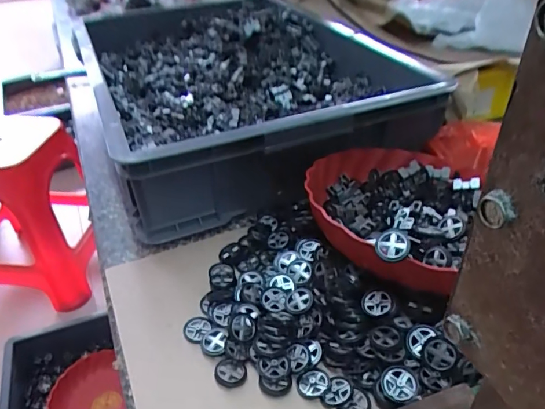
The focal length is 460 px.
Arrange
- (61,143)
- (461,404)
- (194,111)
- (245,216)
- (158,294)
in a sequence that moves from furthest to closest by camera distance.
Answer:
1. (61,143)
2. (194,111)
3. (245,216)
4. (158,294)
5. (461,404)

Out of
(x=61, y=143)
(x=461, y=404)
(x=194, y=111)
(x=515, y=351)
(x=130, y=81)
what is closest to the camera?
(x=515, y=351)

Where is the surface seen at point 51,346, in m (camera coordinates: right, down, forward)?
(-0.566, 0.363, 1.152)

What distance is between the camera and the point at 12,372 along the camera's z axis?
1.081 metres

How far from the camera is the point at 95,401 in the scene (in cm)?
106.3

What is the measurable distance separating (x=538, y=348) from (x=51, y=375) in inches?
47.43

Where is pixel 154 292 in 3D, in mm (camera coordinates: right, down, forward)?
(-121, 90, 462)

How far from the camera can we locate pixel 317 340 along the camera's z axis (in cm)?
40.4

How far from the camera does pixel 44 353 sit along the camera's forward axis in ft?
3.759

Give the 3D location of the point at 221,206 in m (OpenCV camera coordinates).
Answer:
(-0.061, 0.002, 0.540)

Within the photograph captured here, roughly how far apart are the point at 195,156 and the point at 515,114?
1.214 feet

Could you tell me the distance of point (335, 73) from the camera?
756 mm

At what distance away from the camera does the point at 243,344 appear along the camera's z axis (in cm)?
39.9

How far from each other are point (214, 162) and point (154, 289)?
5.78 inches

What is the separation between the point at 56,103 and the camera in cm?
228.7

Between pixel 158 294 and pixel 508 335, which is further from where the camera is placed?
pixel 158 294

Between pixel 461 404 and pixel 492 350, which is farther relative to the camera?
pixel 461 404

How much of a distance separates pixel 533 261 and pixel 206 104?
0.650 metres

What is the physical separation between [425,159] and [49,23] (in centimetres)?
243.8

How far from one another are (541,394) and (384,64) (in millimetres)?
605

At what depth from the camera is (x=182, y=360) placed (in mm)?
404

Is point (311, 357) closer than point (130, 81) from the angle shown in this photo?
Yes

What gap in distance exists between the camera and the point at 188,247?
1.718ft
